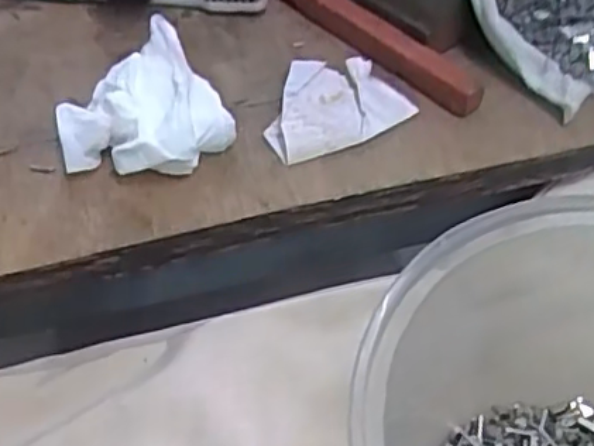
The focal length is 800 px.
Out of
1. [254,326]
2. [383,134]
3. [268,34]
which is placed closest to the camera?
[254,326]

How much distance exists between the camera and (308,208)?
262mm

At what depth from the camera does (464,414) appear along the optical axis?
0.24 metres

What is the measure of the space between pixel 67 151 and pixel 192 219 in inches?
1.86

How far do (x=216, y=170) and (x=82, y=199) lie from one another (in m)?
0.04

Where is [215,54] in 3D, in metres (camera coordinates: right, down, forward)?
(-0.032, -0.065, 0.309)

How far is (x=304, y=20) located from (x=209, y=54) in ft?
0.14

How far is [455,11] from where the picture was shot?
29.7cm

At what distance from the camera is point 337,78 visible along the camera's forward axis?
28.7 cm

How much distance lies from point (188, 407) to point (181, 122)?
88mm

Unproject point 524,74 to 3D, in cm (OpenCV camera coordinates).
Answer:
(8.3, -5.5, 29.2)

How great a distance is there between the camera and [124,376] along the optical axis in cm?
24.5

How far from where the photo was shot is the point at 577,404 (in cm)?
24.1

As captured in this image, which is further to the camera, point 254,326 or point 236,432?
point 254,326

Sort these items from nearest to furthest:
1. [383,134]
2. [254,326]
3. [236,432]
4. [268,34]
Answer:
[236,432]
[254,326]
[383,134]
[268,34]

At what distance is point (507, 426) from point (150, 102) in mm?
151

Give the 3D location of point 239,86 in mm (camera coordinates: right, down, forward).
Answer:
(-21, -51, 296)

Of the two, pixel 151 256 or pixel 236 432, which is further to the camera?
pixel 151 256

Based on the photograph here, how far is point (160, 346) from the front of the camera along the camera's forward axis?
0.834 ft

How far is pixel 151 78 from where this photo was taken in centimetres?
26.6

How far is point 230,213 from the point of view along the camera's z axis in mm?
257

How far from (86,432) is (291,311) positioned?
0.07 m

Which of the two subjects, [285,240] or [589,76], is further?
[589,76]
